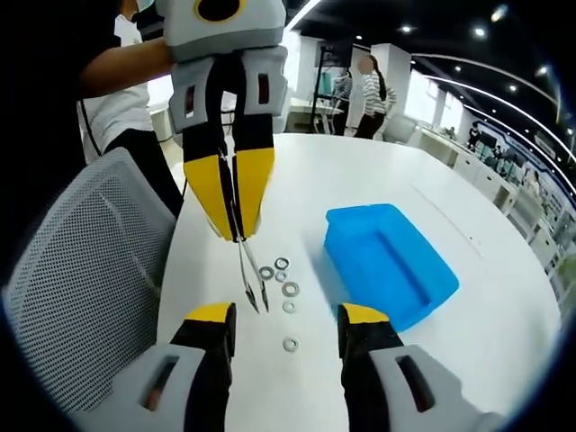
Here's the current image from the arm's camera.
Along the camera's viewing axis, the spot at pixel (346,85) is 1.679 m out.
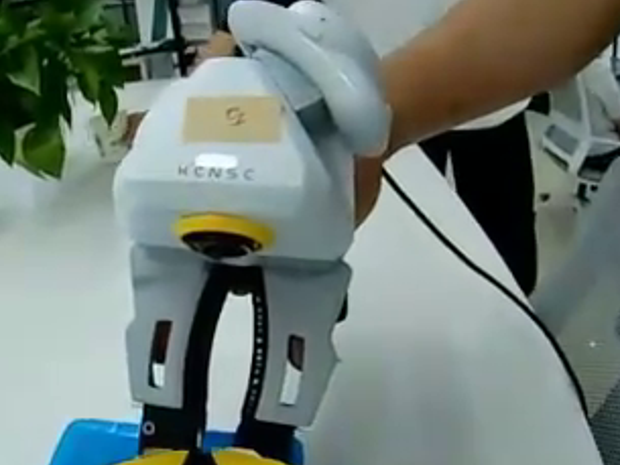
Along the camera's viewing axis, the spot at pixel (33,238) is 0.452 m out.
